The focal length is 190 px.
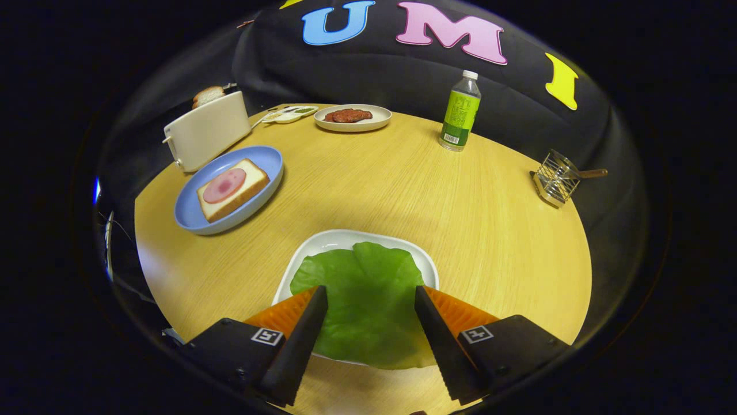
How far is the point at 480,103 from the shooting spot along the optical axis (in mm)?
422

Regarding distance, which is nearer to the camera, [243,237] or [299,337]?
[299,337]

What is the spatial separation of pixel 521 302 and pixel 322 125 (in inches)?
19.90

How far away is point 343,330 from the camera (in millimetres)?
124

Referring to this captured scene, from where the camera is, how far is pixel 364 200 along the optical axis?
24.3cm

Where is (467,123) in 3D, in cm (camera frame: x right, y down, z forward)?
(18.5, -20.7, 29.8)

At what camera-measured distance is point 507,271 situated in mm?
172

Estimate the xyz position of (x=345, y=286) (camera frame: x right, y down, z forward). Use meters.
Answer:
(-0.024, 0.071, 0.152)

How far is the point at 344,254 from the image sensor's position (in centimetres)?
17.1

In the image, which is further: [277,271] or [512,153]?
[512,153]

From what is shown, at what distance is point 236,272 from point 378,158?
0.288m

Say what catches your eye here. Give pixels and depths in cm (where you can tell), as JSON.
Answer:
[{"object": "green bottle", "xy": [460, 113], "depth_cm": 28.3}, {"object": "bread slice", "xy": [208, 95]}, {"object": "wooden handle", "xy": [593, 174]}, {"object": "green lettuce leaf", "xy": [361, 299], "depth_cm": 14.5}, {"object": "small white sauce dish", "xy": [288, 114], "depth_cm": 46.3}, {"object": "meat patty", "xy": [348, 115], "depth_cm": 40.5}]

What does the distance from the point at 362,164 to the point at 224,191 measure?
0.219m

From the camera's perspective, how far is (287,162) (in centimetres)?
30.0

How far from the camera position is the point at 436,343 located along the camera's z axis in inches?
3.28

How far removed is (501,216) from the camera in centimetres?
23.2

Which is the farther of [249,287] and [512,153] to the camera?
[512,153]

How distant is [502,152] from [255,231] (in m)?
0.563
